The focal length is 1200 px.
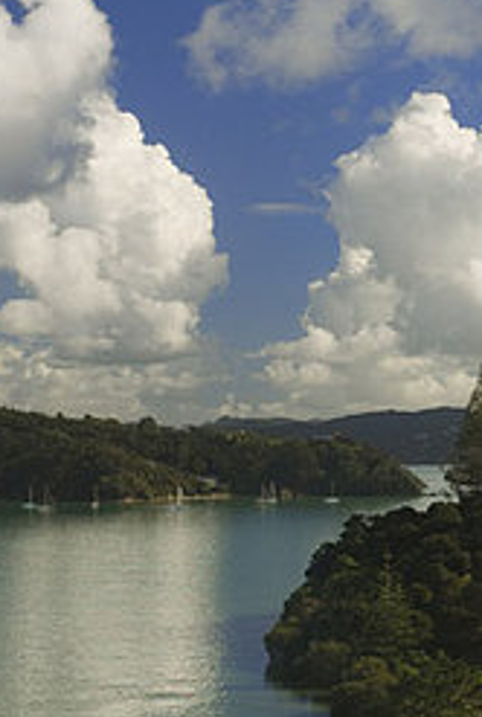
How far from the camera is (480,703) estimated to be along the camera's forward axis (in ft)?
139

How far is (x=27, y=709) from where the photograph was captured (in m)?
77.5

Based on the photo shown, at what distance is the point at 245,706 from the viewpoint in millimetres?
79623

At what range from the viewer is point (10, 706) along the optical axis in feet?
257

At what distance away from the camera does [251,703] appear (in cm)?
8064

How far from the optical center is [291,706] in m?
79.5

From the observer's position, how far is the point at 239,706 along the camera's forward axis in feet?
261
